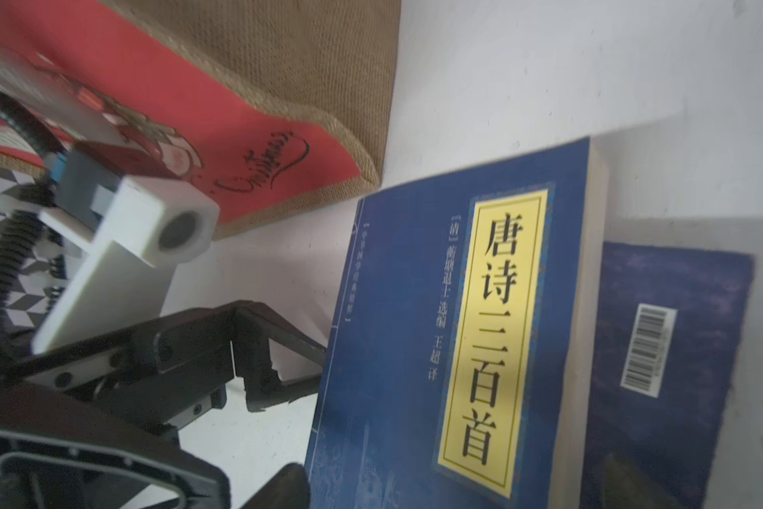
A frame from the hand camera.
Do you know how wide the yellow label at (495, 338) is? 27mm
